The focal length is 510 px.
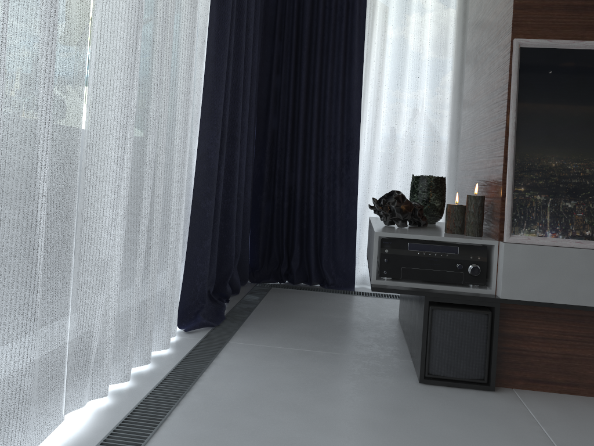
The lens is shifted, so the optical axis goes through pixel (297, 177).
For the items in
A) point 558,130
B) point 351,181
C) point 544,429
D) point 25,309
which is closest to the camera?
point 25,309

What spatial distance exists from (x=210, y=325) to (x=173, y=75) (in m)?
1.08

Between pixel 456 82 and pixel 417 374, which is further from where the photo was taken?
pixel 456 82

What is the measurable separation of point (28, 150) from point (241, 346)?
4.11 feet

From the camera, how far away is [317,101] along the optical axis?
3251mm

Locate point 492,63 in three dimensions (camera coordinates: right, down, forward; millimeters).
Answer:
(774, -450, 2031)

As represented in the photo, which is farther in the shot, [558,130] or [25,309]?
[558,130]

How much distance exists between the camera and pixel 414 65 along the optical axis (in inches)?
130

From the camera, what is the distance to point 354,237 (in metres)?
3.26

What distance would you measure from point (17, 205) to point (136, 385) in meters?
0.81

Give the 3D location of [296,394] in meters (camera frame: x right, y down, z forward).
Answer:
(0.00, 0.68, 1.61)

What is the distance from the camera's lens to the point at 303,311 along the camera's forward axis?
103 inches

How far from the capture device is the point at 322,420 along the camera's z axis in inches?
56.9

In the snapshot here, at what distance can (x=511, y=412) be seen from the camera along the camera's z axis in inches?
62.2

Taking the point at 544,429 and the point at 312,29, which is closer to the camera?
the point at 544,429

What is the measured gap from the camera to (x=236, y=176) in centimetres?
265

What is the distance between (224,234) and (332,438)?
1.44 m

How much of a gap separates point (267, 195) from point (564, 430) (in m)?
2.16

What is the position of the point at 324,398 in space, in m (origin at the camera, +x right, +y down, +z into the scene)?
(0.09, 0.69, 1.59)

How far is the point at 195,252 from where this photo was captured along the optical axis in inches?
87.9

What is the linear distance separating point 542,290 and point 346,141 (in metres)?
1.76

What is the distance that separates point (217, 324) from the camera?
2.28 m

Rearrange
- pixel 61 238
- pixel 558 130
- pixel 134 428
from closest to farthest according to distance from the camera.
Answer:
1. pixel 61 238
2. pixel 134 428
3. pixel 558 130
